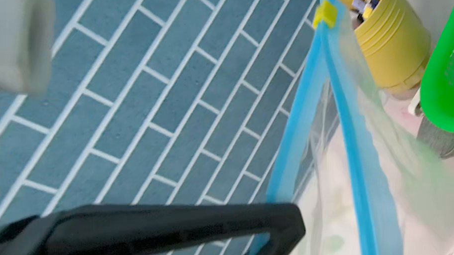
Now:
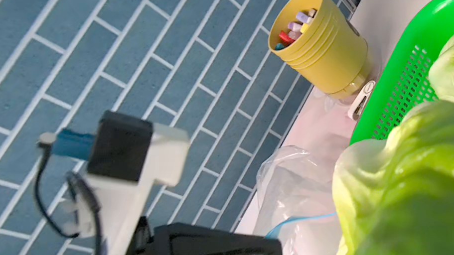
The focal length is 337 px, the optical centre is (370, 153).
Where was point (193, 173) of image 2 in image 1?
[234, 177]
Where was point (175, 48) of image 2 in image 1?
[219, 41]
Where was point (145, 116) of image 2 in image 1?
[188, 115]
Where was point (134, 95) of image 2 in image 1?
[177, 92]
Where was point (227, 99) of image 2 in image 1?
[270, 97]
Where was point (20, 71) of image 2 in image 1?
[61, 63]
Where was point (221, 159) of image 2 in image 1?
[262, 162]
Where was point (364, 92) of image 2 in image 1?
hidden
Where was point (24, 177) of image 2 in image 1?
[62, 180]
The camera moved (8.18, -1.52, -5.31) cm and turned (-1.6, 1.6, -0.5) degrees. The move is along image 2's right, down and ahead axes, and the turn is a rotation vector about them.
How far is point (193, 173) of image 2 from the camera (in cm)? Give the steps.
Match in image 1: (234, 177)
Lens distortion: small
Without the rotation = (234, 177) rotated by (1.6, -1.6, 0.5) degrees = (223, 167)
Parallax in x = 223 − 193 = 30 px
Pixels from centre = 223 − 370 = -147 px
Depth = (focal length × move right − pixels from centre × move ahead) ÷ parallax = (337 × 8.18 − (-147) × (-5.31)) ÷ 30 = (2756.66 − 780.57) ÷ 30 = 1976.09 ÷ 30 = 65.9 cm
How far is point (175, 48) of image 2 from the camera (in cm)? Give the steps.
Match in image 1: (219, 41)
Lens distortion: small, but non-square pixels can throw off triangulation
Depth ≈ 58.1 cm
